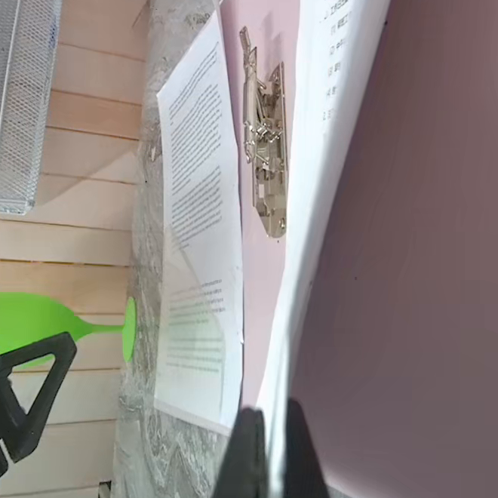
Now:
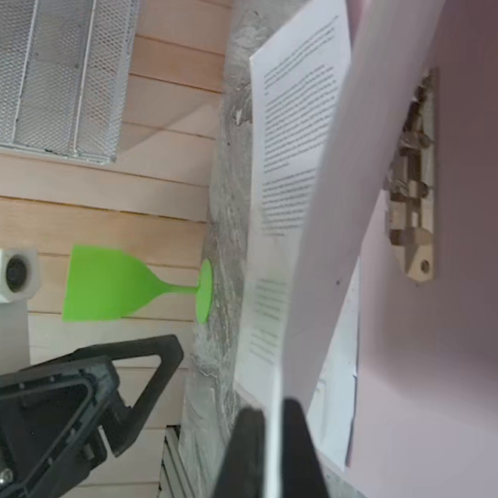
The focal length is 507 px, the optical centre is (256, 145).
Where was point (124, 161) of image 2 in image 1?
[45, 210]
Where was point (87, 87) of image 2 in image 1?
[3, 137]
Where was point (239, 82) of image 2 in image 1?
[153, 123]
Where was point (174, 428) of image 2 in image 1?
[107, 483]
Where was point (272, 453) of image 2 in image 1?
on the gripper
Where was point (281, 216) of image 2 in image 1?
[187, 230]
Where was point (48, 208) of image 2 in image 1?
out of view
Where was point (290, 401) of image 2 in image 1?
on the gripper
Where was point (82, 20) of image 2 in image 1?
out of view
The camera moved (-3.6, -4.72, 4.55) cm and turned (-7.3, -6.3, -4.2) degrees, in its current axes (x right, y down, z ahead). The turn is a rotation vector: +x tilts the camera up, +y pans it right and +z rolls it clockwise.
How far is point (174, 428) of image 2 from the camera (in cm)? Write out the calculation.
In image 1: (107, 483)
Lens distortion: small, but non-square pixels can throw off triangulation
Depth ≈ 71.1 cm
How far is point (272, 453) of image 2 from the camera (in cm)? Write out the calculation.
In image 1: it moves with the camera, so can't triangulate
Depth ≈ 8.0 cm
